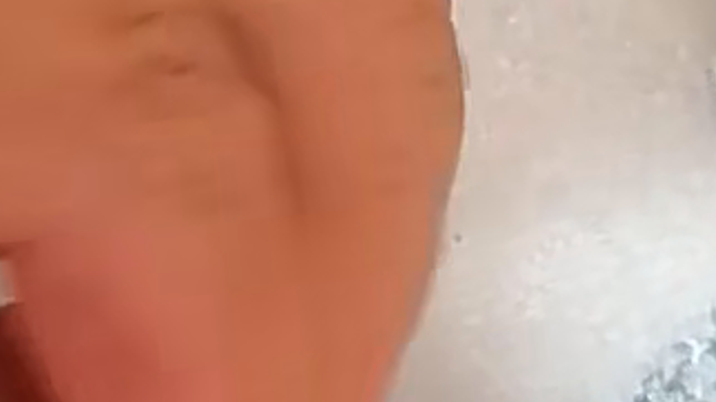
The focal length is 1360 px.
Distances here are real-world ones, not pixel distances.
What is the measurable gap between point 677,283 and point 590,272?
1.2cm

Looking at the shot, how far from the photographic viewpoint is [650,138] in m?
0.193

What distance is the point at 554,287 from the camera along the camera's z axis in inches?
7.34

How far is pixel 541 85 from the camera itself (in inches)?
7.68

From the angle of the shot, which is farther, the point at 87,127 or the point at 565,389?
the point at 565,389

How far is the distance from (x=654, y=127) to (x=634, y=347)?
3.3 centimetres

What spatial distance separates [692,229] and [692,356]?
0.018 metres

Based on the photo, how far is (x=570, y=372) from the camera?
0.598ft

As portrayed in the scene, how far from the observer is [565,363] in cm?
18.3

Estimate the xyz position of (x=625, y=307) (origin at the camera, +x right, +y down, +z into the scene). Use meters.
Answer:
(0.037, 0.015, 0.185)

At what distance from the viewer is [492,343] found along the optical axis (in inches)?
7.26

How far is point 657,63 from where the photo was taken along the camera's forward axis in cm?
19.6

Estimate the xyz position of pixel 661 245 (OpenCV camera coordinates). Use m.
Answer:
(0.042, 0.006, 0.187)

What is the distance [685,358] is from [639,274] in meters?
0.013

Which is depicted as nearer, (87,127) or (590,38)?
(87,127)

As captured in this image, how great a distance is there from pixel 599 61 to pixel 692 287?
1.41 inches

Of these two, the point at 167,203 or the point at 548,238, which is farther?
the point at 548,238

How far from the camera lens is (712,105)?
0.632 ft

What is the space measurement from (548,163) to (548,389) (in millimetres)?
33

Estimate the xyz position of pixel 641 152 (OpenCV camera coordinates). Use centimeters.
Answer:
(4.0, -0.7, 19.2)

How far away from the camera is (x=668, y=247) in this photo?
0.187m
